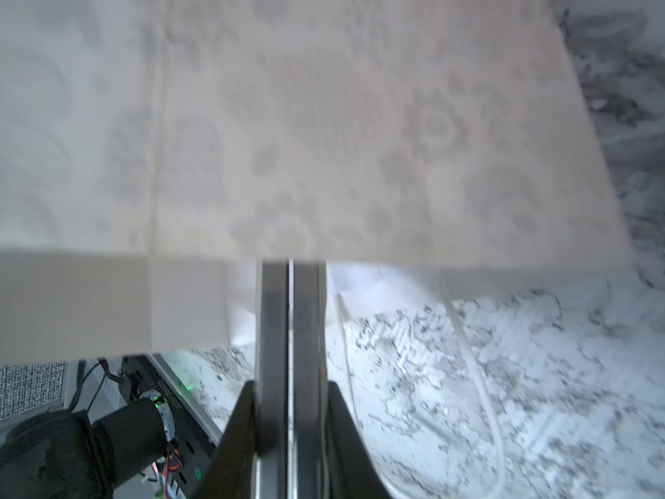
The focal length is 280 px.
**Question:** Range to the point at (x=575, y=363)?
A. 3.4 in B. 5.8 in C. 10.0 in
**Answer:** B

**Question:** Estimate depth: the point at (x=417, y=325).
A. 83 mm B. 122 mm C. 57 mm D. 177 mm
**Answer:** D

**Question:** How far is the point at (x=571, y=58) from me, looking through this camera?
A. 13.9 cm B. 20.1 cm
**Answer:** A

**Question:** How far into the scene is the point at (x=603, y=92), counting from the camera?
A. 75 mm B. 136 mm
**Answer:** B

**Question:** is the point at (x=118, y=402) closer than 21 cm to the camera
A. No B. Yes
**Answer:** A

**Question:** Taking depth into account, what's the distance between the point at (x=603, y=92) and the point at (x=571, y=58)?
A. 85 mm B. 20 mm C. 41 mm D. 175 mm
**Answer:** B

